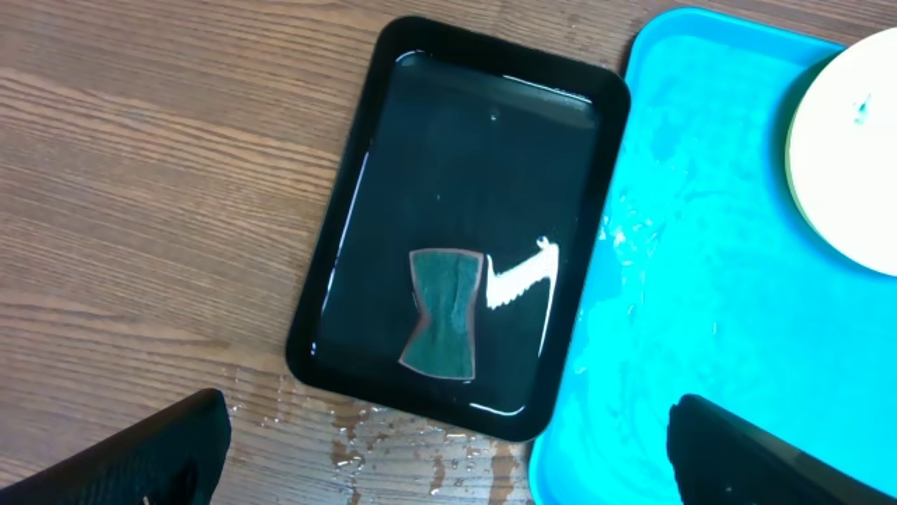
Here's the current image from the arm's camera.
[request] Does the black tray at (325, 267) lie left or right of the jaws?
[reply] left
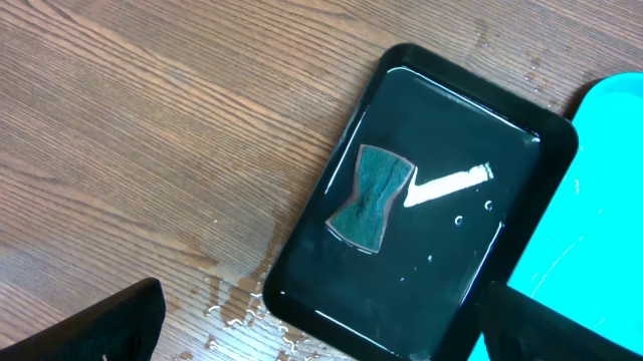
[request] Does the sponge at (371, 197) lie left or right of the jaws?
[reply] right
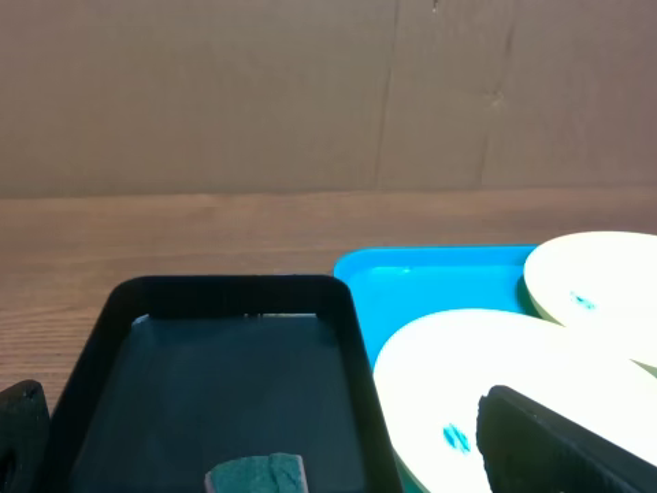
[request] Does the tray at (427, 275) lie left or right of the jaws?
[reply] right
